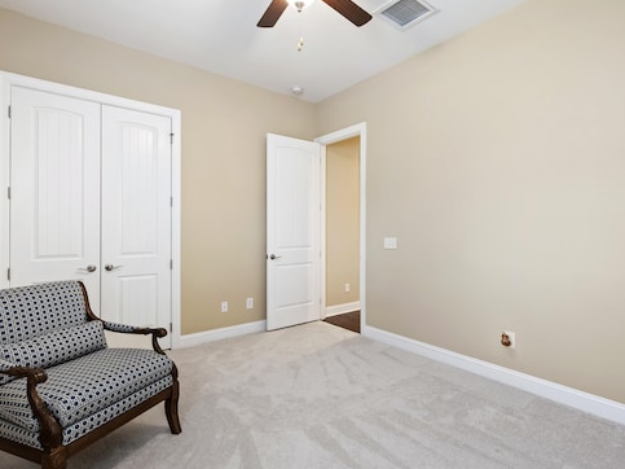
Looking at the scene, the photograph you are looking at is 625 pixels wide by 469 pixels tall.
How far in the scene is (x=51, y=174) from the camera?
2913mm

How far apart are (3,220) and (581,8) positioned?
446 cm

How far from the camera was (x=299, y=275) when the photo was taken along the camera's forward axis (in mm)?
4324

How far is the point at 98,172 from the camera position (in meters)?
3.13

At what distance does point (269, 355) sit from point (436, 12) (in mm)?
3295

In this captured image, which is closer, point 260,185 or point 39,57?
point 39,57

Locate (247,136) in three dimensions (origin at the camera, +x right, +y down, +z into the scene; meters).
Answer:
(-0.75, -1.15, 4.05)

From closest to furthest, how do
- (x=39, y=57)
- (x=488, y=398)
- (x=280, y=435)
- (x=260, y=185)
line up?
(x=280, y=435) → (x=488, y=398) → (x=39, y=57) → (x=260, y=185)

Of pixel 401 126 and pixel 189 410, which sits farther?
pixel 401 126

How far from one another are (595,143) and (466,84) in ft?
3.77

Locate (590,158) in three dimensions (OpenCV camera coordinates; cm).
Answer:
(187, -51, 219)

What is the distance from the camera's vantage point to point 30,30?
289 cm

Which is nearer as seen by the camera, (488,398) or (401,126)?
(488,398)

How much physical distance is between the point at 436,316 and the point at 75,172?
3453mm

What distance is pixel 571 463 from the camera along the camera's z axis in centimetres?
170

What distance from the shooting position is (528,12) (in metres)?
2.50

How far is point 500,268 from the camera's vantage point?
2.68 metres

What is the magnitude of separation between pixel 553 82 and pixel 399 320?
7.99 feet

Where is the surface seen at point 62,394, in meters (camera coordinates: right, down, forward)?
(-1.09, 0.70, 1.53)

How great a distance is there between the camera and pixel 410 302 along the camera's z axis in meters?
3.38

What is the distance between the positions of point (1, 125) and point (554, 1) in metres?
4.21

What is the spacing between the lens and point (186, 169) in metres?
3.64

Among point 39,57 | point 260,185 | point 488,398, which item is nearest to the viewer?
point 488,398
